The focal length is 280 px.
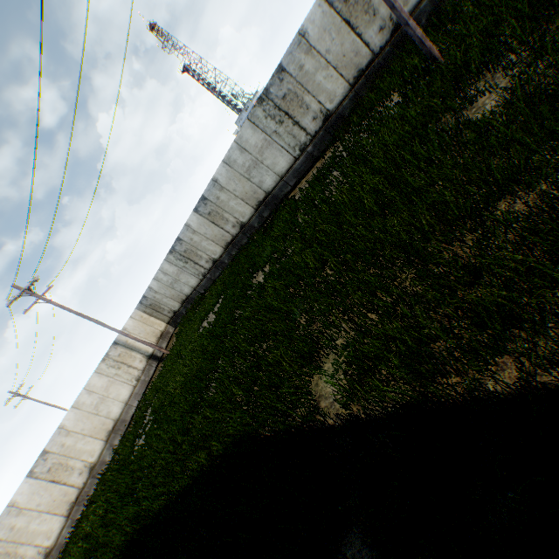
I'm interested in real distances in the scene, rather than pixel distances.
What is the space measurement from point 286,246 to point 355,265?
468cm

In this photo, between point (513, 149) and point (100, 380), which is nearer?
point (513, 149)

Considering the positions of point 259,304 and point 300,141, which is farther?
point 300,141

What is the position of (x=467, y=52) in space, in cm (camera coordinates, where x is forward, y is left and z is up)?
(603, -406, 489)

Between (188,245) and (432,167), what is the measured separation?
15.8 meters

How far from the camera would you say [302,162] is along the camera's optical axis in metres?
13.7

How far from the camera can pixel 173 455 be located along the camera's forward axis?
827cm

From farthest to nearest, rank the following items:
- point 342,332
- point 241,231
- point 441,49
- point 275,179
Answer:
point 241,231, point 275,179, point 441,49, point 342,332

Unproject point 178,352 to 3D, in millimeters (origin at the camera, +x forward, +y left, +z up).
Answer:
(16547, 5972, -4318)

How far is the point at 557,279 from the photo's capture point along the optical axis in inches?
104

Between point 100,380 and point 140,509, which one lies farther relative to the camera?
point 100,380

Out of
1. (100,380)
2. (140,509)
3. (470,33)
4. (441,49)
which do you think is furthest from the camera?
(100,380)

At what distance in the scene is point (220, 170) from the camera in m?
14.6

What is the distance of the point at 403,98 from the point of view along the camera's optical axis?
25.9ft

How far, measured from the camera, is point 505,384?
8.93 ft

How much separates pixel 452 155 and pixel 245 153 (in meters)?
10.8

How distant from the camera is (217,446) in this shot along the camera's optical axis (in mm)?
5953

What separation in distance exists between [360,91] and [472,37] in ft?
20.2

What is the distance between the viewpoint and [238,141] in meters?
13.5

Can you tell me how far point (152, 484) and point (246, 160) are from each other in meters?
13.6

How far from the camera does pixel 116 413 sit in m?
18.9

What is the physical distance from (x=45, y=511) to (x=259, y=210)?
1967 cm

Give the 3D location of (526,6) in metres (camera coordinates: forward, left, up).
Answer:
(5.12, -4.52, 5.00)
